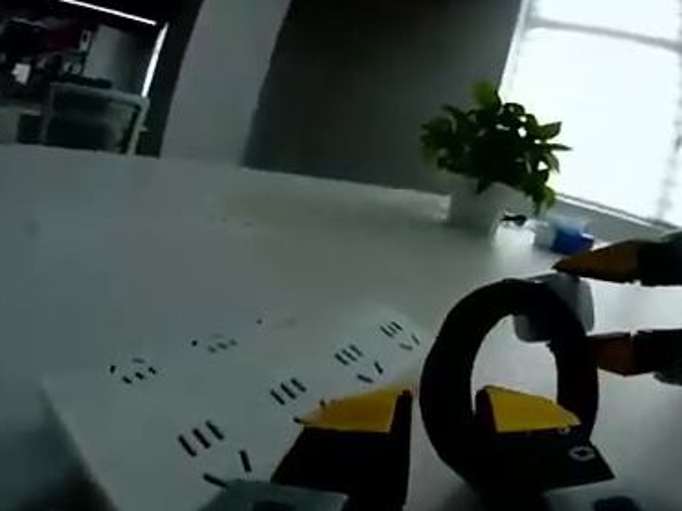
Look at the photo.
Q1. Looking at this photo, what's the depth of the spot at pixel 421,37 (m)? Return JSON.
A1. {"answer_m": 2.431}

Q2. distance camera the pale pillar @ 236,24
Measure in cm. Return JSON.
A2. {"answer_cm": 244.7}

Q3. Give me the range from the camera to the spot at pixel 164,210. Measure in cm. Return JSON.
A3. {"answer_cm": 44.0}

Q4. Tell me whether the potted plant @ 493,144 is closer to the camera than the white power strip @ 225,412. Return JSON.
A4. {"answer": false}

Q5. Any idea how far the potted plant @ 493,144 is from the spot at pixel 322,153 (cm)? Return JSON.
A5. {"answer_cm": 237.1}

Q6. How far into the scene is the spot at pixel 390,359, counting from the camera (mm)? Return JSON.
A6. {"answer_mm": 197}

